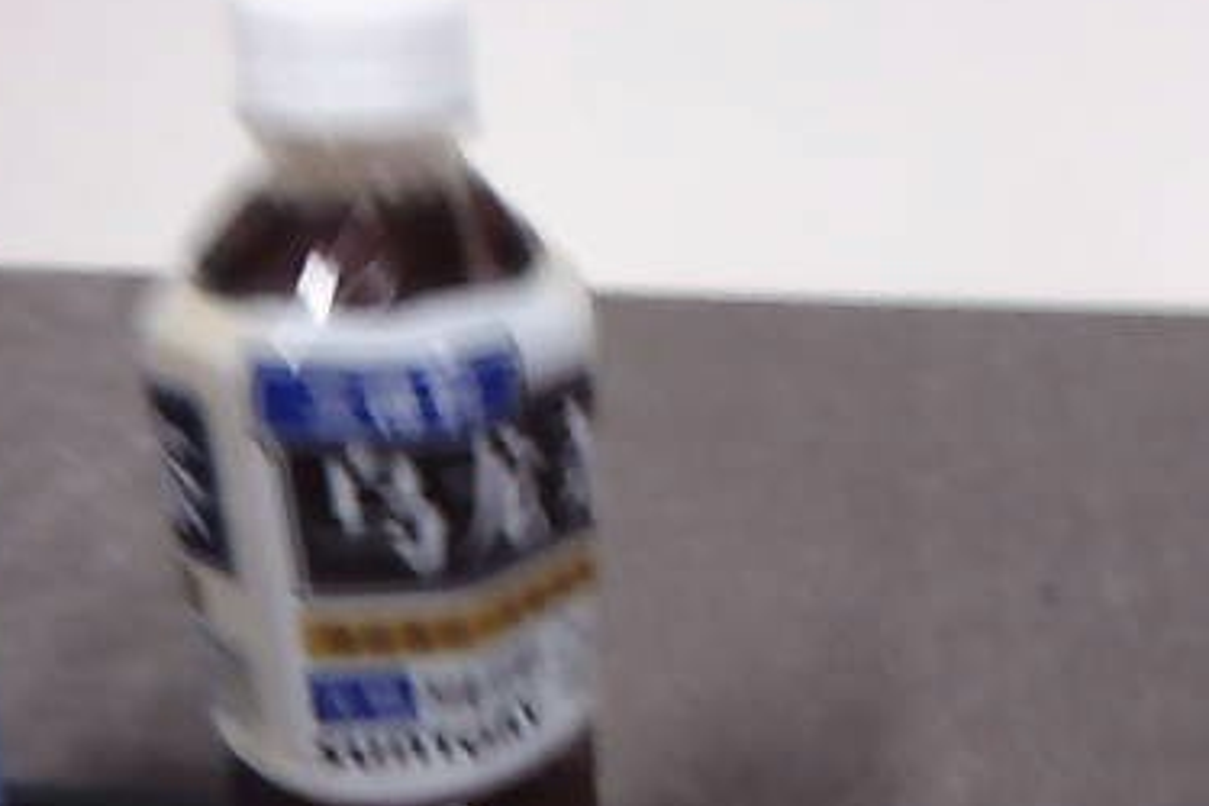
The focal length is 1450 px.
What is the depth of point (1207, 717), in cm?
40.2
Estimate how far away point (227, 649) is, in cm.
20.5
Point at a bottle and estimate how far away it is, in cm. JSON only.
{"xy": [372, 346], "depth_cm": 18.0}
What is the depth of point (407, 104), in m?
0.183
